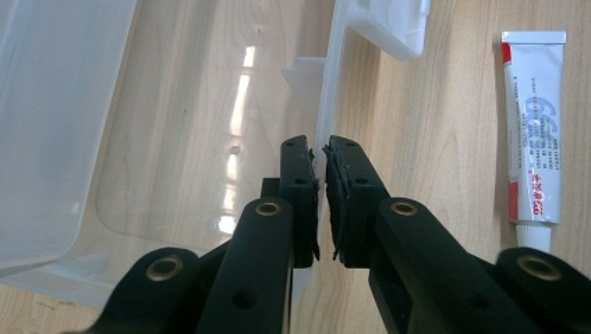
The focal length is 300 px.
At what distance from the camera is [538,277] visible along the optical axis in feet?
0.183

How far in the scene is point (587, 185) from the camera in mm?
172

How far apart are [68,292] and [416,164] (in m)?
0.260

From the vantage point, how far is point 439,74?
0.647ft

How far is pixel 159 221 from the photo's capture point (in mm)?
217

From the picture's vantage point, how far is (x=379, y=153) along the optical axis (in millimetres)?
196

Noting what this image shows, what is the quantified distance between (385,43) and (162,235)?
18.9cm

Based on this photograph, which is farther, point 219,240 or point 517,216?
point 219,240

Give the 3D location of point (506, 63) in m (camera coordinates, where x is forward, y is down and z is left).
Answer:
(0.182, -0.063, -0.129)

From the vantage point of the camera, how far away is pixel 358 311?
18.4 centimetres

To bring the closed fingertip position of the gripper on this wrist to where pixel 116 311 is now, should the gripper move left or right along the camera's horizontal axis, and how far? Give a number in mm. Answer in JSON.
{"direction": "left", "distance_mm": 41}

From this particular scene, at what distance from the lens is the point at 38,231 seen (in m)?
0.219

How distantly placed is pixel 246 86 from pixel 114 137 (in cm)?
11.2

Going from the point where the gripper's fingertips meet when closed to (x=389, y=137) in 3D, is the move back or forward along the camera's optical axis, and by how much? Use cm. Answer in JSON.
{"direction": "forward", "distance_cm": 8.5}

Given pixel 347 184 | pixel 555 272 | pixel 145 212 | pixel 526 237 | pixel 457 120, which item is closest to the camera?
pixel 555 272

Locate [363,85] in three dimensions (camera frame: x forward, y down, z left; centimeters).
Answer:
(20.6, -5.5, -4.7)

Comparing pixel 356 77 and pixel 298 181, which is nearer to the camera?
pixel 298 181

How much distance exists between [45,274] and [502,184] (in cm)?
31.9

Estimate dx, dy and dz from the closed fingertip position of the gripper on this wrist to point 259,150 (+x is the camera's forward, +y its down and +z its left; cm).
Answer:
(10.0, -1.7, 3.5)

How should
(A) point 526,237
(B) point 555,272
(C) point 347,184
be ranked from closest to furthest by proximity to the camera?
(B) point 555,272
(C) point 347,184
(A) point 526,237

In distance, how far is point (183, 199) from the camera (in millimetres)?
217

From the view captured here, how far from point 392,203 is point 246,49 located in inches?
7.47

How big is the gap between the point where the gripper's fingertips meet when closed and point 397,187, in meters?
0.096

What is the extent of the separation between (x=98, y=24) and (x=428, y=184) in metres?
0.277

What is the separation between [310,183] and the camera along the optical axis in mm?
86

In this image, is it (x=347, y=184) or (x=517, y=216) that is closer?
(x=347, y=184)

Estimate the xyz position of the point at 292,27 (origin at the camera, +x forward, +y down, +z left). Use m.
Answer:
(0.223, -0.103, 0.002)
